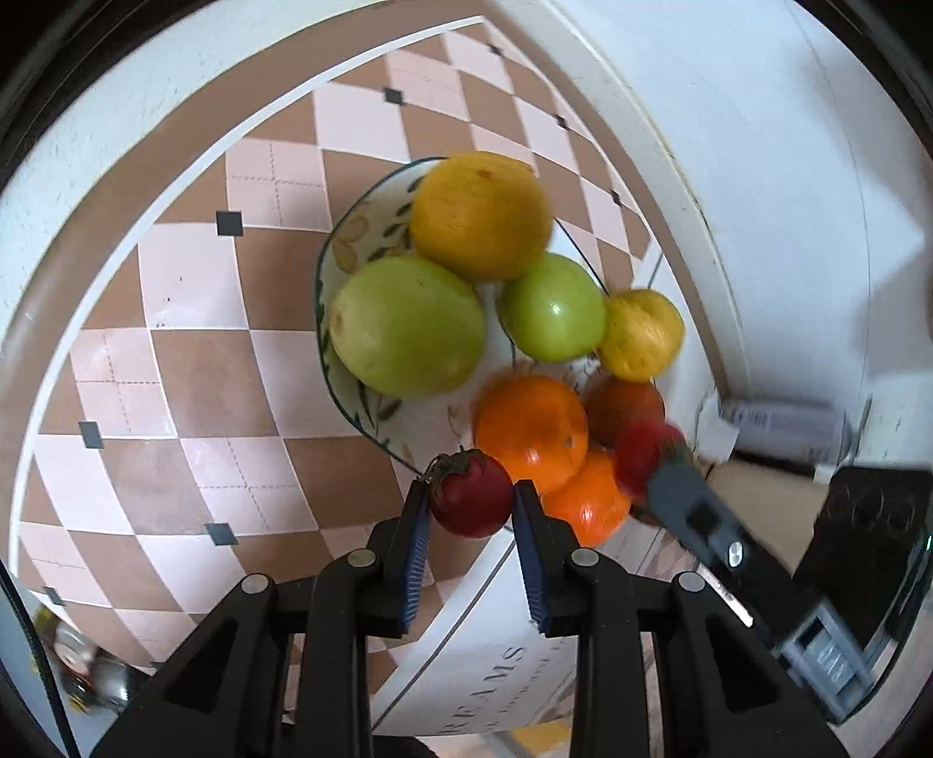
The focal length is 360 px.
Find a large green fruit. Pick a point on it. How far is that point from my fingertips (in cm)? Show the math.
Where the fingertips would meet: at (468, 489), depth ≈ 13.1 cm
Large green fruit: at (409, 327), depth ≈ 13.0 cm
Ahead = object depth - fingertip depth = 13.0 - 13.1 = -0.1 cm
Right of the fingertips ≈ -2.2 cm
Down from the fingertips ≈ -6.0 cm
Total distance = sqrt(ahead^2 + right^2 + down^2) = sqrt((-0.1)^2 + (-2.2)^2 + (-6.0)^2) = 6.4 cm
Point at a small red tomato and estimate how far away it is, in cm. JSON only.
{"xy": [471, 496], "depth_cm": 10.6}
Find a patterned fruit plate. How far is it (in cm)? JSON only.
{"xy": [342, 245], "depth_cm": 14.7}
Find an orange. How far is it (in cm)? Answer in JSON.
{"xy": [531, 426], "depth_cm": 18.1}
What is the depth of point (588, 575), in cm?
6.6
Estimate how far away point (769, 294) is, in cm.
30.2
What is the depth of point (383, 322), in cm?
12.8
